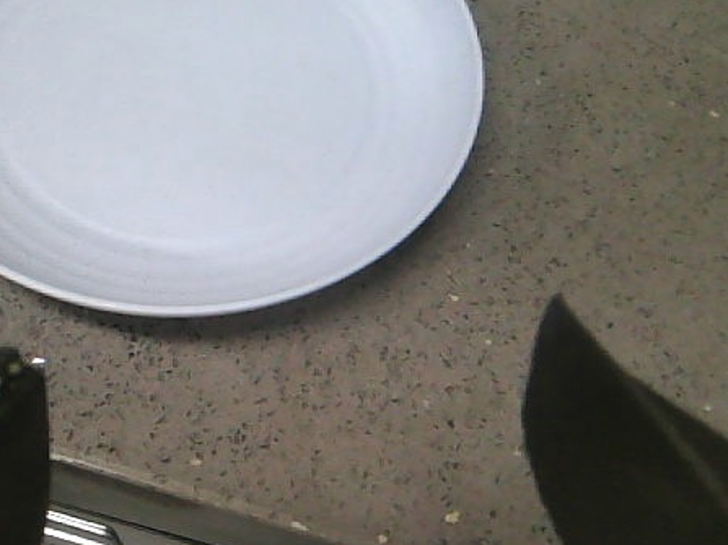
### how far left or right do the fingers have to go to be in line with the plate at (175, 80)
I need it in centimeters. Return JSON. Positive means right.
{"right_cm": -4.1}

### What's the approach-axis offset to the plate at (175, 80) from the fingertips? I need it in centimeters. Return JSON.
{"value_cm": 22.1}

